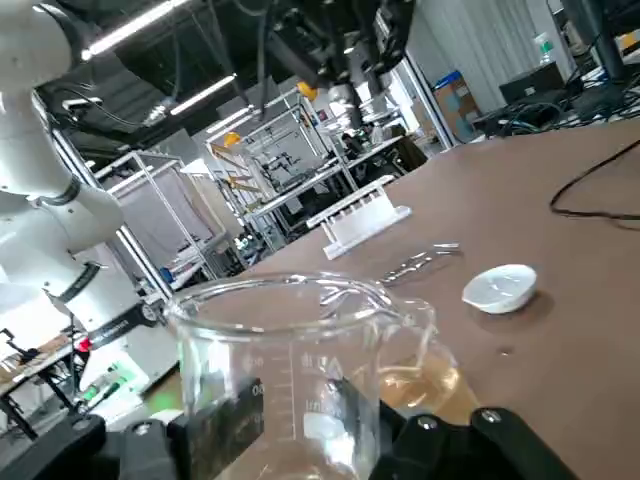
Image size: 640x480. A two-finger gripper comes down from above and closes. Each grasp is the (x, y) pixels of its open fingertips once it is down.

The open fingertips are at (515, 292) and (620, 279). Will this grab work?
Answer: No

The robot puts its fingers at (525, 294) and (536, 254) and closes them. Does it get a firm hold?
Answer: No

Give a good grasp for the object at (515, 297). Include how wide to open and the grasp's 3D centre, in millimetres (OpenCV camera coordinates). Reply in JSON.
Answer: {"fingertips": [[461, 316], [552, 281]], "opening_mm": 89, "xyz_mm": [179, 56, 375]}

